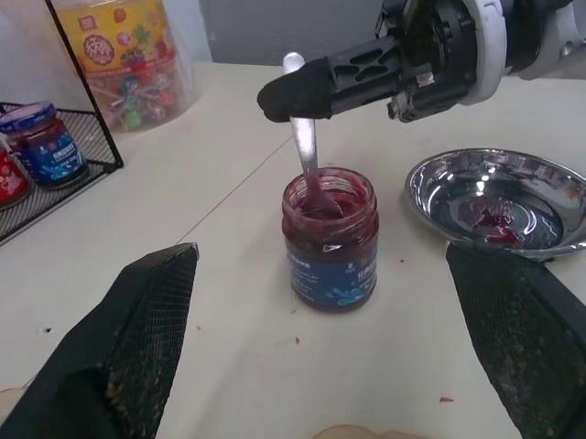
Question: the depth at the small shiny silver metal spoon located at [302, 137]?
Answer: 19 cm

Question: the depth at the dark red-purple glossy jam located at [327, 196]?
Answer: 21 cm

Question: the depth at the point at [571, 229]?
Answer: 26 cm

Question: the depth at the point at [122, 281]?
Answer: 7 cm

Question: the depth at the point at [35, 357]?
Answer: 23 cm

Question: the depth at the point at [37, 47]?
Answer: 42 cm

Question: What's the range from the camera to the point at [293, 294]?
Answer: 25 cm

